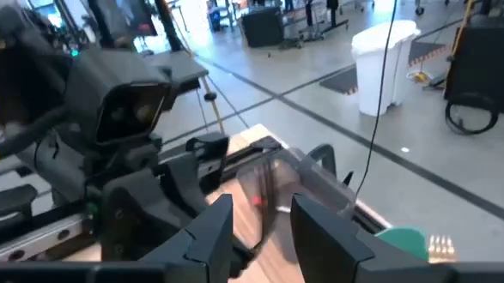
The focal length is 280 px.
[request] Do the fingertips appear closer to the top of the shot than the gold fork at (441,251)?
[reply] yes
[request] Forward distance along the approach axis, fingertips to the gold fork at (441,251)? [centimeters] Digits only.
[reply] 18.2
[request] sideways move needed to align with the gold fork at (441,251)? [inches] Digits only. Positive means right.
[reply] 9.5
